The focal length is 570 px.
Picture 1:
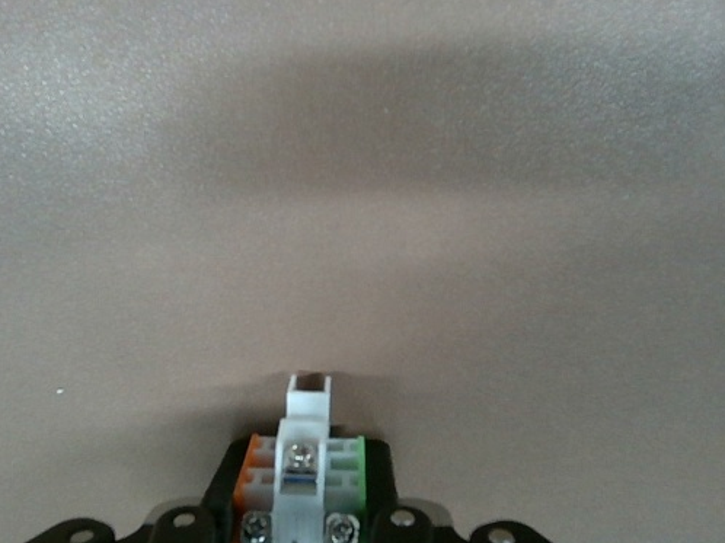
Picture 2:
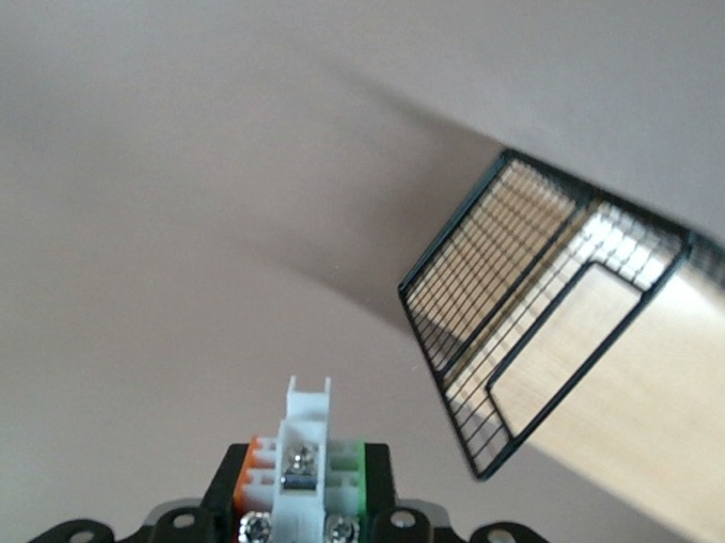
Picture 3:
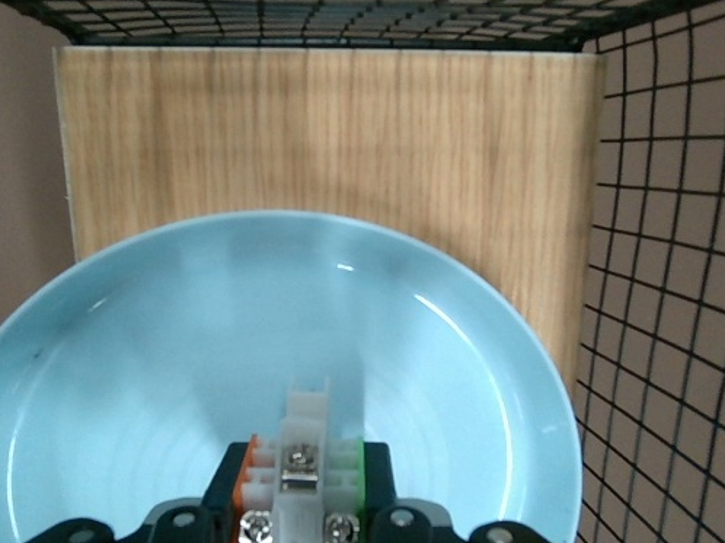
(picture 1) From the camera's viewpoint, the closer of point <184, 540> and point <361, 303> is point <184, 540>.
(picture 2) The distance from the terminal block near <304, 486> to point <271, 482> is 13 millimetres.
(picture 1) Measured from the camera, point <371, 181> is 135 millimetres away.
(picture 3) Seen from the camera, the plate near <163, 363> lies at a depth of 158 millimetres.
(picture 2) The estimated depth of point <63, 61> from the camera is 422 millimetres.
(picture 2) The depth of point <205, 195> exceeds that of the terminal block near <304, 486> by 344 millimetres.
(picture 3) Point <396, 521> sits 116 millimetres from the camera.
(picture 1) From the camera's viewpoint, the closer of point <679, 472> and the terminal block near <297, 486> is the terminal block near <297, 486>.
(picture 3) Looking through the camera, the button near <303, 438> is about 128 millimetres away.
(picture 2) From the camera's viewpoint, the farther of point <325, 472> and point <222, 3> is point <222, 3>.
